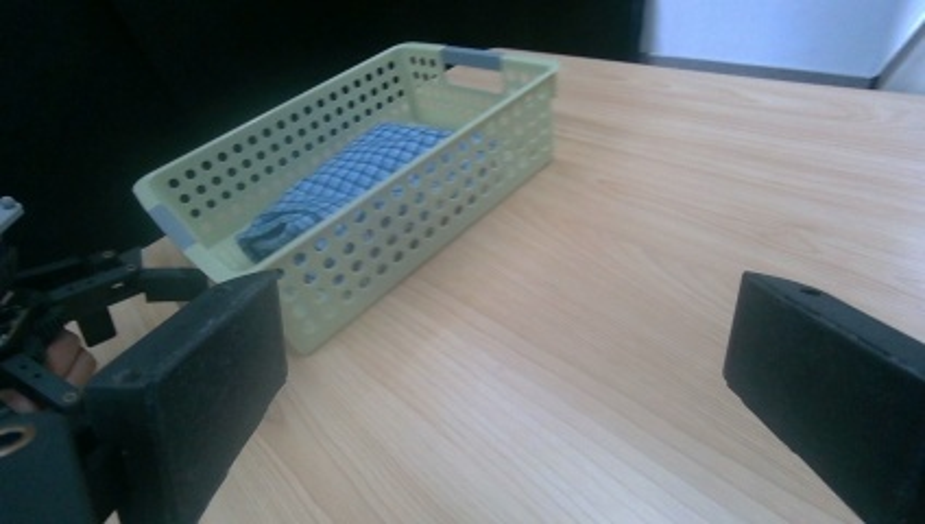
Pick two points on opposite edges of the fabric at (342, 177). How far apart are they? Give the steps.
True span: about 18.7 cm
Endpoints: (240, 246), (419, 126)
Span in the image = sqrt((419 - 240)^2 + (246 - 126)^2) = 216 px
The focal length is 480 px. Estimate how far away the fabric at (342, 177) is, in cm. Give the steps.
Depth = focal length * true span / span in the image = 480 * 18.7 / 216 = 41.6 cm
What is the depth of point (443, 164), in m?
0.321
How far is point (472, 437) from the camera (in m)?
0.245
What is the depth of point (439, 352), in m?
0.290
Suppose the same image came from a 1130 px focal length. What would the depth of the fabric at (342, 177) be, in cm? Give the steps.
Depth = focal length * true span / span in the image = 1130 * 18.7 / 216 = 97.8 cm
